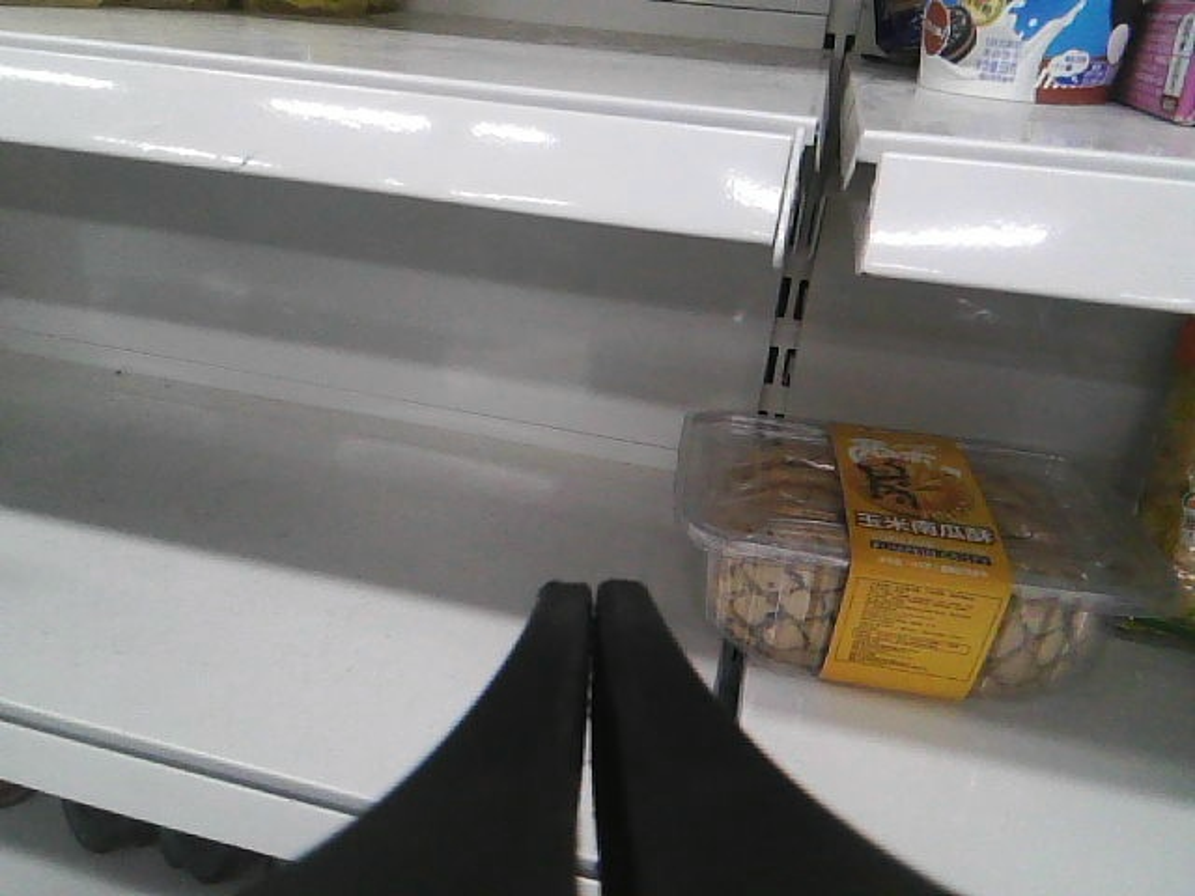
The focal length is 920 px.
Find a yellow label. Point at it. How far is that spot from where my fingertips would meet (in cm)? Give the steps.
Where the fingertips would meet: at (596, 652), depth ≈ 12.0 cm
Yellow label: at (897, 559), depth ≈ 43.7 cm
Ahead = object depth - fingertip depth = 43.7 - 12.0 = 31.7 cm
Right of the fingertips ≈ 14.2 cm
Down from the fingertips ≈ 3.5 cm
Distance = √(ahead² + right² + down²) = √(31.7² + 14.2² + 3.5²) = 34.9 cm
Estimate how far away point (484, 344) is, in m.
0.692
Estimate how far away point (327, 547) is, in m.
0.579
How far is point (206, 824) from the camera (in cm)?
41.3
